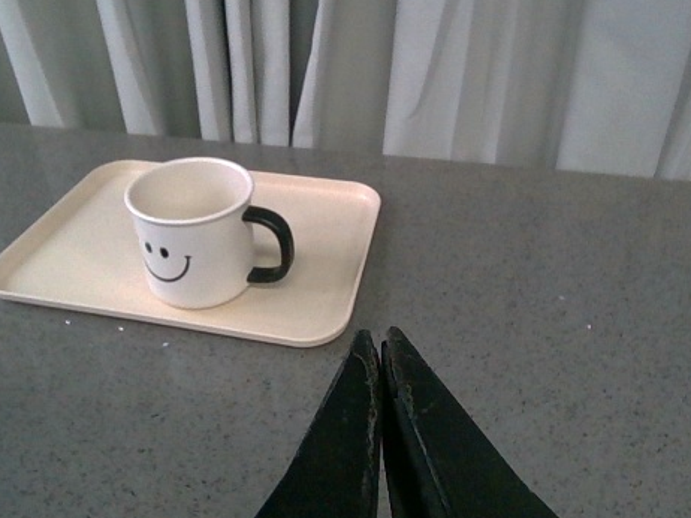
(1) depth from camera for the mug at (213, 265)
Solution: It's about 43.7cm away.
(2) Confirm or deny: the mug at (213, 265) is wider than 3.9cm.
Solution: yep
